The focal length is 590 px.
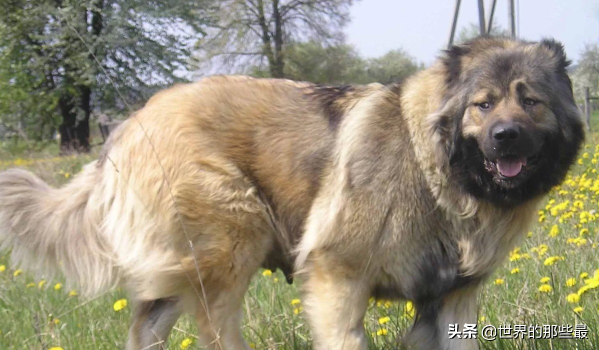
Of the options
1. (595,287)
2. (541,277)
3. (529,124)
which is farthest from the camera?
(541,277)

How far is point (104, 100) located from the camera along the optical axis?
21516mm

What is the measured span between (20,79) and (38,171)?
15.8 m

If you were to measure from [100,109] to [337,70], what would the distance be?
450 inches

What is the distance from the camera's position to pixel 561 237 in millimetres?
4367

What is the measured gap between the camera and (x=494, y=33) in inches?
122

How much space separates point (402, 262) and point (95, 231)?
1.55 metres

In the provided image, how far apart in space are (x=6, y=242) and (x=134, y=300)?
0.70 m

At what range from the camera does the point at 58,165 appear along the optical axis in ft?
28.0

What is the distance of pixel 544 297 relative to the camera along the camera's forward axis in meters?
3.27

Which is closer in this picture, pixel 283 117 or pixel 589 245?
pixel 283 117

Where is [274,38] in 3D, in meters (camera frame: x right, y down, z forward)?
(-1.22, -6.57, 28.67)

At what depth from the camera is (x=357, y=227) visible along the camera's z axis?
2621 millimetres

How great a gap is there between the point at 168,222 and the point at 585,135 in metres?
1.98

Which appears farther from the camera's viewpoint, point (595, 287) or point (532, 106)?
point (595, 287)

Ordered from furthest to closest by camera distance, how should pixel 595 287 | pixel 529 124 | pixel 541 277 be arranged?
pixel 541 277 > pixel 595 287 > pixel 529 124

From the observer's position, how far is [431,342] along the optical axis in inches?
114

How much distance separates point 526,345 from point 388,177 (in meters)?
1.01

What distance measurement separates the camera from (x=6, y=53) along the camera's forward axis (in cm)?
1981

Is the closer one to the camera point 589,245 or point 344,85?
point 344,85

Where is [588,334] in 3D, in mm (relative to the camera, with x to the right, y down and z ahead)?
(1301, 716, 2674)

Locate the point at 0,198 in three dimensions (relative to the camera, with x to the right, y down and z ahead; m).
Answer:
(-1.49, 0.12, 2.96)

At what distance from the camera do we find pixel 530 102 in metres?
2.49
